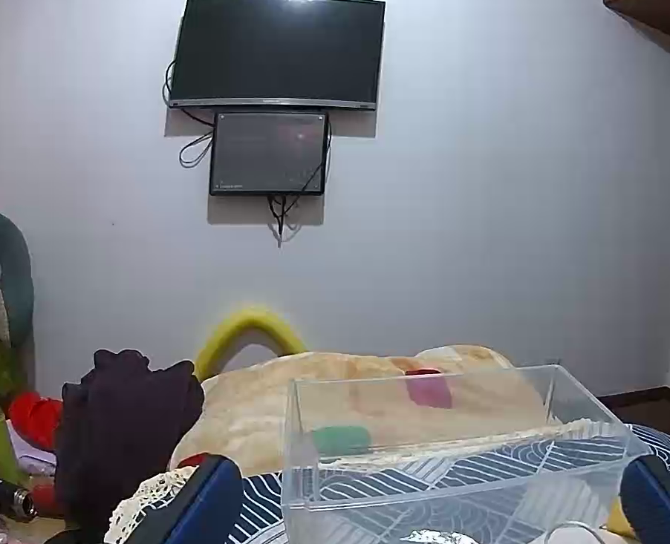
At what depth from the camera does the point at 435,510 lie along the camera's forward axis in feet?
0.780

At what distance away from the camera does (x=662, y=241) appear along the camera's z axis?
1825 mm

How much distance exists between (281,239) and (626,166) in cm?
154.4

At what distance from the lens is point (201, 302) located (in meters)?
1.600

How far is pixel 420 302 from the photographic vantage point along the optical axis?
5.601 feet

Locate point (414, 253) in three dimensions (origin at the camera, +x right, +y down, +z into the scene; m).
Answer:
(0.291, -0.070, 1.679)

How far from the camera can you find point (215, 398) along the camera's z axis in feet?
2.815

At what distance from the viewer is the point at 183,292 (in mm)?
1585

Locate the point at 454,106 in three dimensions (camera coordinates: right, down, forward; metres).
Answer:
(0.426, -0.640, 1.619)

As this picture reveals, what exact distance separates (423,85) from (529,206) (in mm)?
644

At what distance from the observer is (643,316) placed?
1.871 meters

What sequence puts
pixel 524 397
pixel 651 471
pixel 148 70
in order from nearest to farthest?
pixel 651 471 → pixel 524 397 → pixel 148 70

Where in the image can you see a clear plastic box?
[455, 444]

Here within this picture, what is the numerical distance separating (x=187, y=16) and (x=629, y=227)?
2.050 meters

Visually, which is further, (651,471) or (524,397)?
(524,397)

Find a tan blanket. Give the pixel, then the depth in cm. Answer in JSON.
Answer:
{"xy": [373, 385], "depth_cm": 38.7}

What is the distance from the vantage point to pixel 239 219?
1.578 meters

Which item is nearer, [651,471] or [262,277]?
[651,471]

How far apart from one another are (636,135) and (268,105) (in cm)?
162.0
